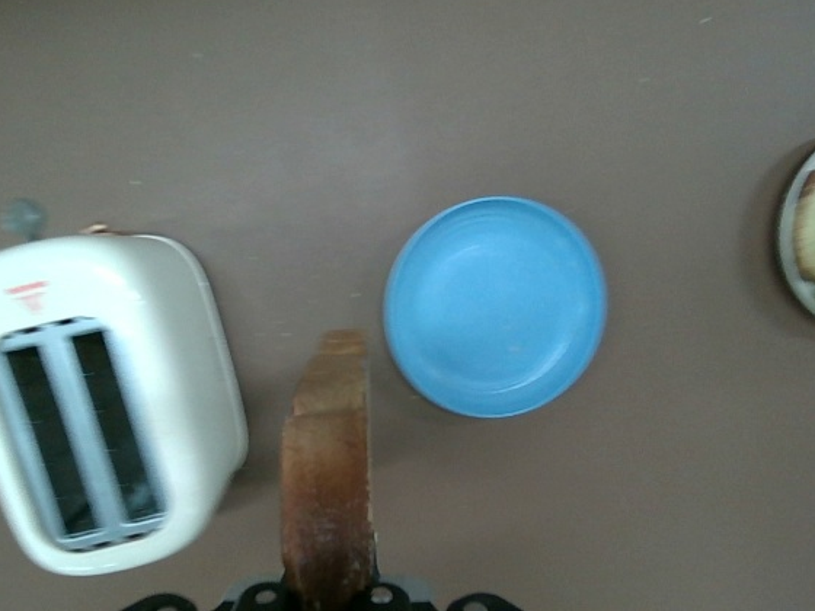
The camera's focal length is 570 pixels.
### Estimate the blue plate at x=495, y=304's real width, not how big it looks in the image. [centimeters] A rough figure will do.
21

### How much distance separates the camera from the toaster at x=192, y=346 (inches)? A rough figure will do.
16

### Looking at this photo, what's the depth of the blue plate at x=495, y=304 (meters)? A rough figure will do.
0.52

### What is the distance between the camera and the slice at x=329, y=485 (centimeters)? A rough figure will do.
12

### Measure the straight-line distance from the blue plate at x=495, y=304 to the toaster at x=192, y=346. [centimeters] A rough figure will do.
27

